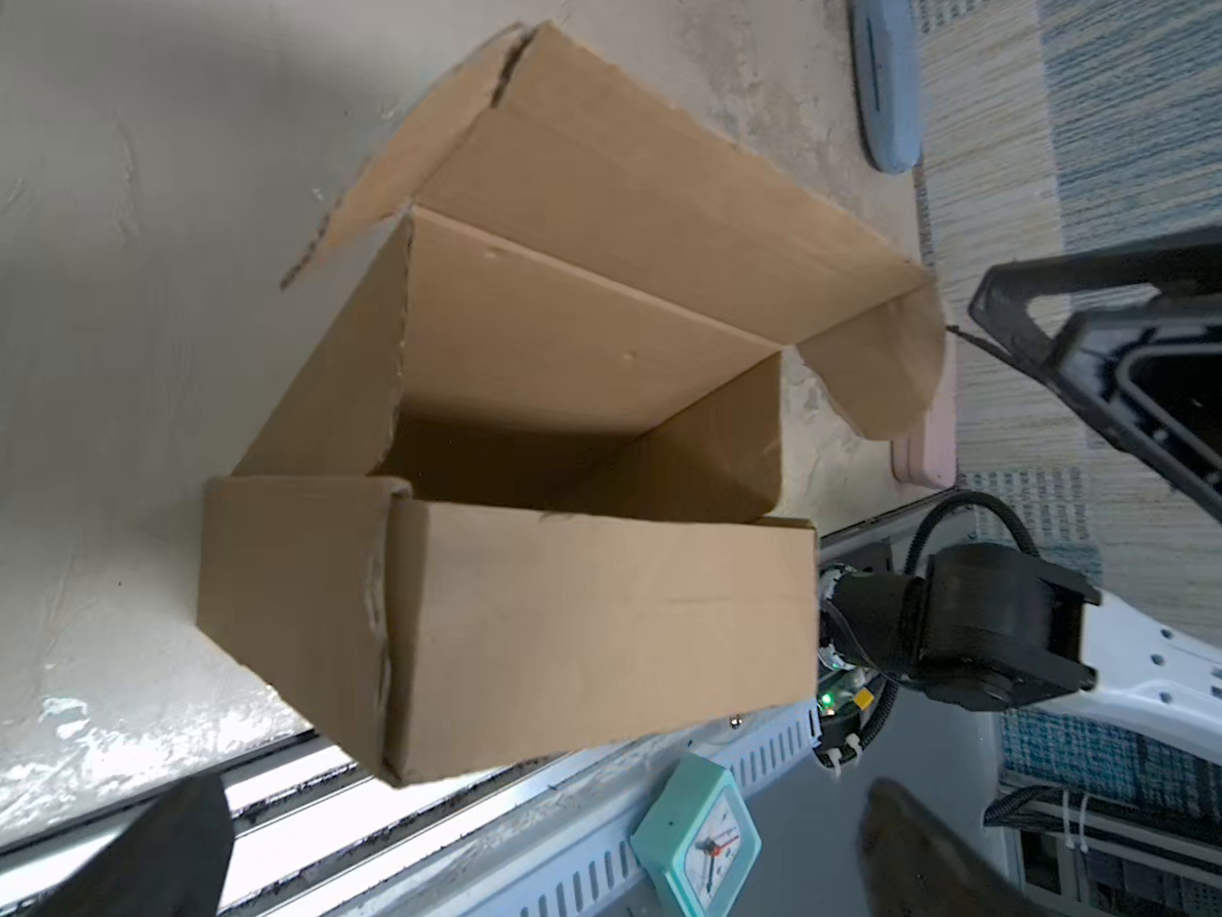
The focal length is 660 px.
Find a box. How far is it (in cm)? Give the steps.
Pixel: (501, 572)
Edge pixels: (371, 768), (757, 156)
Apparent span = √((757 − 371)² + (768 − 156)²) = 724 px
Physical span ≈ 13.2 cm
Depth = focal length × physical span / apparent span = 660 × 13.2 / 724 = 12.0 cm
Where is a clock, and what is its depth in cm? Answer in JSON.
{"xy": [696, 841], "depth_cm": 34.6}
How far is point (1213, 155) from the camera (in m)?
0.53
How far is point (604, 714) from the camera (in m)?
0.14
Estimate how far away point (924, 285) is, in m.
0.19
